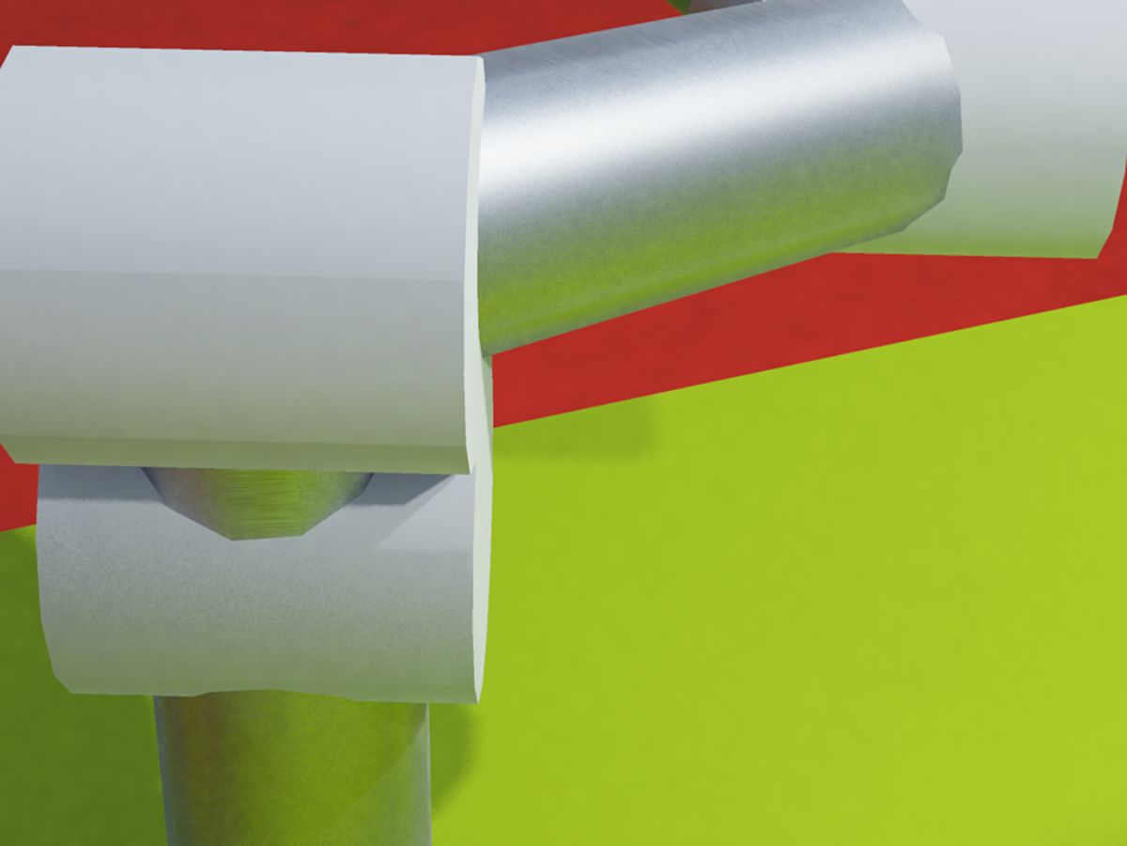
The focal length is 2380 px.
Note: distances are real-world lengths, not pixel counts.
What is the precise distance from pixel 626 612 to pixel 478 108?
1.289 ft

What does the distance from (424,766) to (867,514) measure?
1.166 ft

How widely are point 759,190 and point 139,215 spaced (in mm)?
181

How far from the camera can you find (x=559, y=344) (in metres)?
2.410

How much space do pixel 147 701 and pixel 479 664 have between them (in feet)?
0.911

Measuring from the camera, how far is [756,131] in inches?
24.13

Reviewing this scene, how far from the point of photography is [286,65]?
526 millimetres

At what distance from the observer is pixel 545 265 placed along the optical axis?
0.565 m

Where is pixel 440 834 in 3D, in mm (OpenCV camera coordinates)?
(-41, 137, 797)

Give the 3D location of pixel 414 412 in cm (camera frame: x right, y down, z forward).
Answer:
(-3.2, -0.2, 51.6)

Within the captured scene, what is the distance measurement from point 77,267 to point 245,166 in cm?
4.1

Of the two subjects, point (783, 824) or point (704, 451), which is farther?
point (704, 451)

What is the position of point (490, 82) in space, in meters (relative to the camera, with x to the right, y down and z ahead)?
(-0.017, -0.081, 0.569)

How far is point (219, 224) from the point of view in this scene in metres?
0.502

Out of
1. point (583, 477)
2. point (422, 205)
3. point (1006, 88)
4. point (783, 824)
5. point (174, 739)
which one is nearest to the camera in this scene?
point (422, 205)

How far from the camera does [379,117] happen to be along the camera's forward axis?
1.675 feet

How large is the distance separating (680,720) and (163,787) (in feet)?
0.817

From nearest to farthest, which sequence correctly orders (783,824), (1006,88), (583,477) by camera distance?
(1006,88), (783,824), (583,477)

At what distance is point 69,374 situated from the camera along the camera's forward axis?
51.1cm

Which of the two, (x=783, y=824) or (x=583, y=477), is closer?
(x=783, y=824)

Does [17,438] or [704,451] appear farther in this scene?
[704,451]

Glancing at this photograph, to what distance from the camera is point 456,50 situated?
3.026 metres

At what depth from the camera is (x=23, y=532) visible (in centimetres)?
94.1
